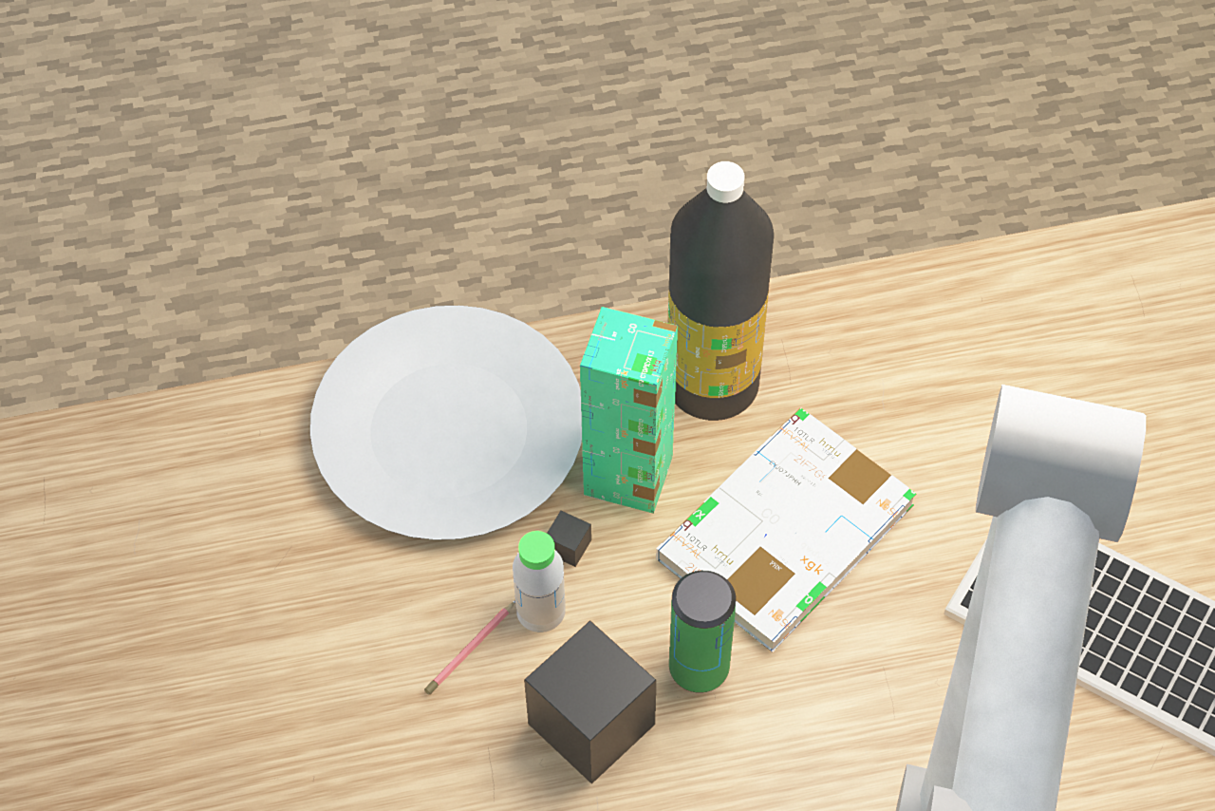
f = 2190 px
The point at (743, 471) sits seven feet from the camera.
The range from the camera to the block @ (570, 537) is six feet.
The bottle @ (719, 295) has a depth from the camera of six feet.
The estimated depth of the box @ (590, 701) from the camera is six feet.
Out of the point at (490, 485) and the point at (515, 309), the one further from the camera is the point at (515, 309).
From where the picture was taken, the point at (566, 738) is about six feet away.
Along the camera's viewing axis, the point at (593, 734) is six feet out.
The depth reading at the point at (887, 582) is six feet.
